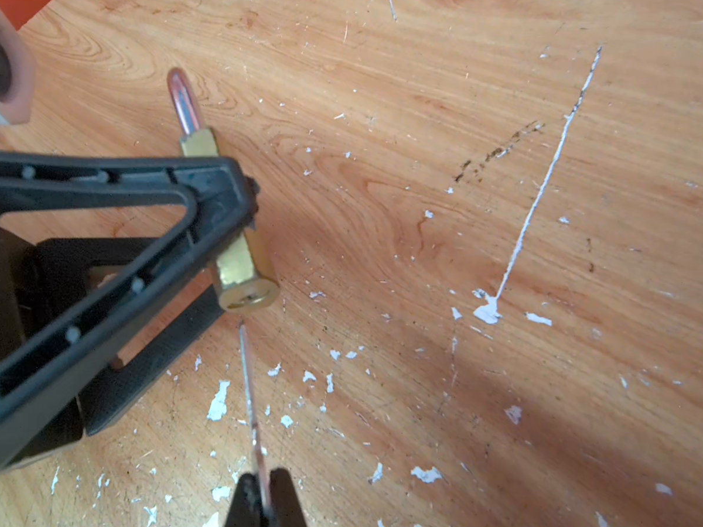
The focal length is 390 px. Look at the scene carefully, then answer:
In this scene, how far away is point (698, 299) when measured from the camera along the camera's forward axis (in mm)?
206

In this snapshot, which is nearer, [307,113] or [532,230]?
[532,230]

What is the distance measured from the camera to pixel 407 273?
22.1cm

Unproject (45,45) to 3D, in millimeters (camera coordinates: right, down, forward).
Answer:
(-330, -224, 368)

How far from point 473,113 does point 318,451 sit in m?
0.204

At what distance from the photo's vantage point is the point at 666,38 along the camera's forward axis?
0.272 meters

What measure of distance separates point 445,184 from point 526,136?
52mm

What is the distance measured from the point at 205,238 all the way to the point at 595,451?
0.580 ft

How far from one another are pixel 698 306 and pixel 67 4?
0.592 m

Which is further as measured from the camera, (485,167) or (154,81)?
(154,81)

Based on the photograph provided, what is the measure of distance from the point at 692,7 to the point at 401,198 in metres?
0.198

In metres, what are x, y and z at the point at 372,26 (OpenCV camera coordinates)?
(0.013, -0.169, 0.311)

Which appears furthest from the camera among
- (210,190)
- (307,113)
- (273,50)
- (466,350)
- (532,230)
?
(273,50)

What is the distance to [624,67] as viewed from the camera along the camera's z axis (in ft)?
0.872

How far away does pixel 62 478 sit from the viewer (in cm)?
18.3

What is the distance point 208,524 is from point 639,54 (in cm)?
33.3

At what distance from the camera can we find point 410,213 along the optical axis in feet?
0.775

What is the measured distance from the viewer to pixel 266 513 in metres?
0.076

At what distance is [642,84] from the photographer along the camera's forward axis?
0.259 m

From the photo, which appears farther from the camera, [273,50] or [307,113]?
[273,50]

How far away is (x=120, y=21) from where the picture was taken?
365 mm

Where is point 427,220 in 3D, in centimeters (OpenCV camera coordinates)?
(3.9, -2.2, 23.3)

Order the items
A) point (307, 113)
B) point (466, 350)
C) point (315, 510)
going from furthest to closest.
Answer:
point (307, 113) → point (466, 350) → point (315, 510)
